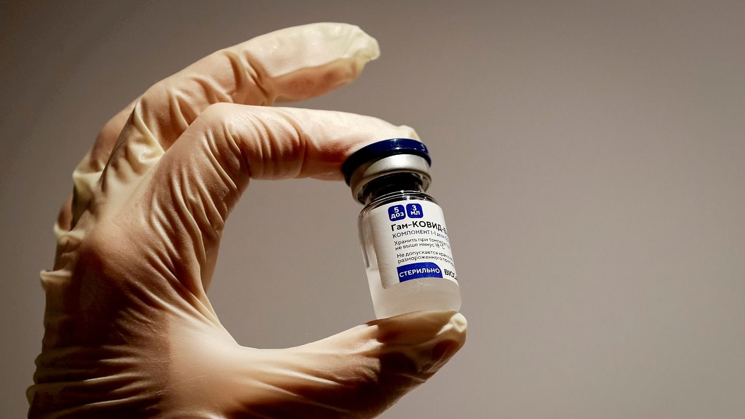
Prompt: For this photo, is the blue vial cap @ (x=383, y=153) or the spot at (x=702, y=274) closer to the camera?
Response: The blue vial cap @ (x=383, y=153)

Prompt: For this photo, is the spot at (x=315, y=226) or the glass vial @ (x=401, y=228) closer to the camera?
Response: The glass vial @ (x=401, y=228)

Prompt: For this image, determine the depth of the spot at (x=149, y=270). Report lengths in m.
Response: 0.203 m

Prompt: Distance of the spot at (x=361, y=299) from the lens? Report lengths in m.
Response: 0.297 m

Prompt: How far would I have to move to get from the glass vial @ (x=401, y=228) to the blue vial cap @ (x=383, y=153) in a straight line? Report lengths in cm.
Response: 2.3 cm

